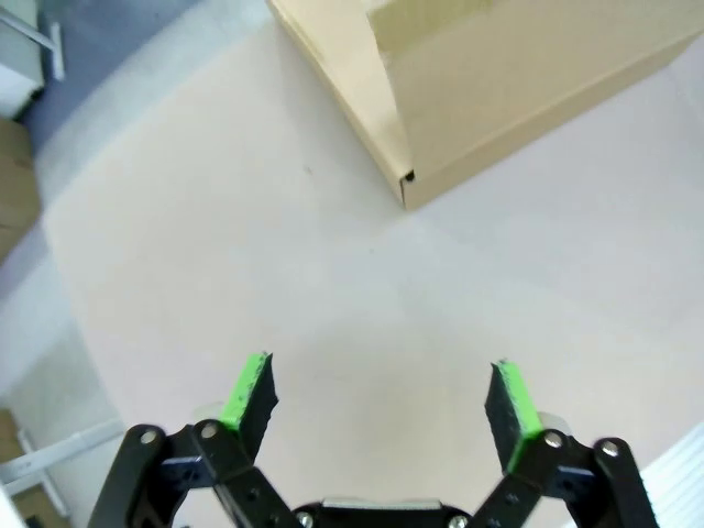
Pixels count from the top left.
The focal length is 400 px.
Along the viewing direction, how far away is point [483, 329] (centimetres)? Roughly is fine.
About 32 centimetres.
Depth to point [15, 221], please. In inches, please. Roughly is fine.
56 inches or so.
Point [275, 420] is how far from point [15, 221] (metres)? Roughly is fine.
I'd say 1.92 metres.
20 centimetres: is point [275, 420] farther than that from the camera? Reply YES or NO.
YES.
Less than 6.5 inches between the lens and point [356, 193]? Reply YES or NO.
NO.
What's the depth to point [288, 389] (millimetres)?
345 millimetres from the camera.
